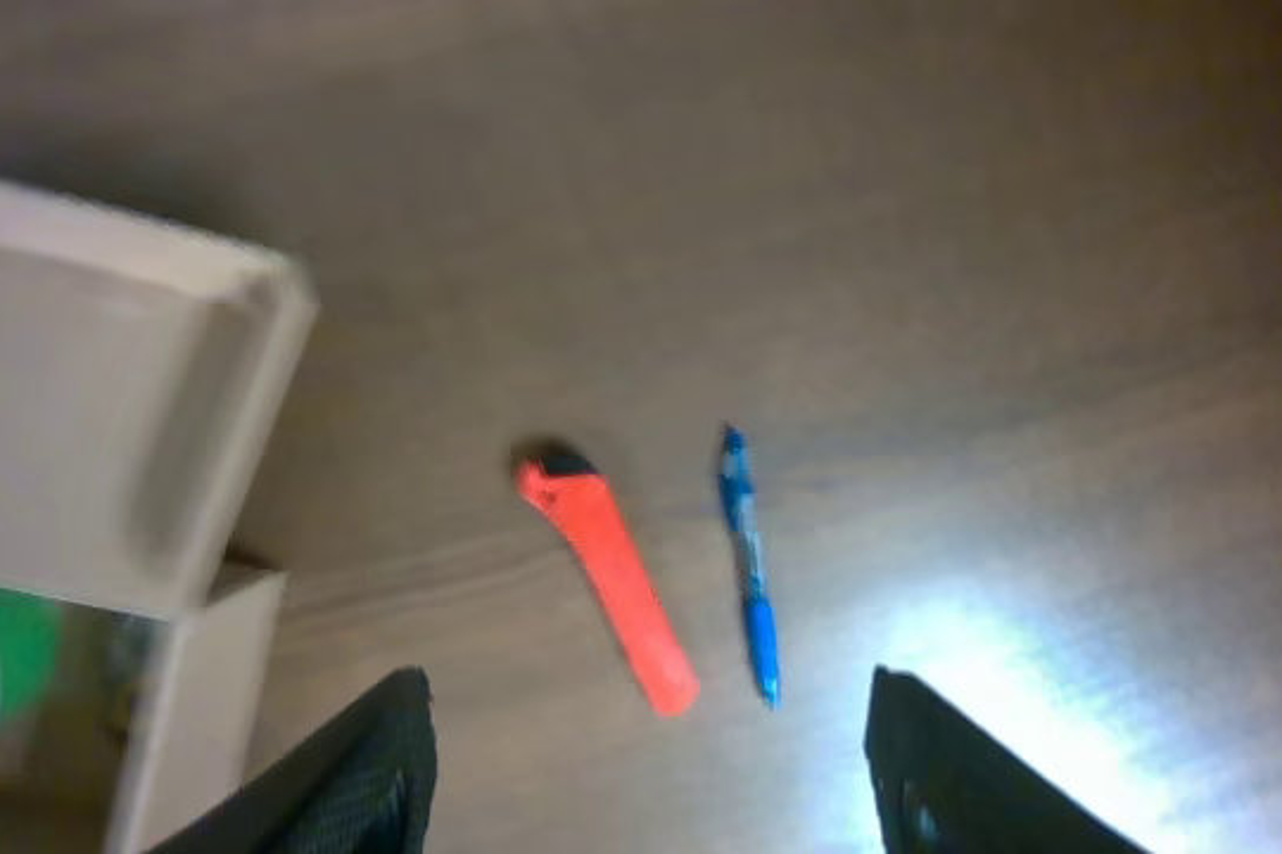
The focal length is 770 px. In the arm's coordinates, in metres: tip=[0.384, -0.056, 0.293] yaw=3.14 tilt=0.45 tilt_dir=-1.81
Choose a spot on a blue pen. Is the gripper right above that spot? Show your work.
Blue pen: pixel (739, 489)
Where the gripper would land: (595, 500)
Error right in the picture ~ 0.073 m
Error up in the picture ~ 0.004 m
Picture right, in the arm's axes = (cos(yaw), sin(yaw)) = (cos(3.14), sin(3.14)) = (-1.000, 0.002)
Picture up, in the arm's axes = (-sin(yaw), cos(yaw)) = (-0.002, -1.000)
Move = error right * picture right + error up * picture up = 0.073 * (-1.000, 0.002) + 0.004 * (-0.002, -1.000) = (-0.073, -0.004) m
New position = tip + move = (0.384, -0.056) + (-0.073, -0.004) = (0.311, -0.060) m
Length of the move = sqrt((-0.073)**2 + (-0.004)**2) = 0.073 m
Lined up (within 0.02 m)? 0.073 >= 0.02, so no
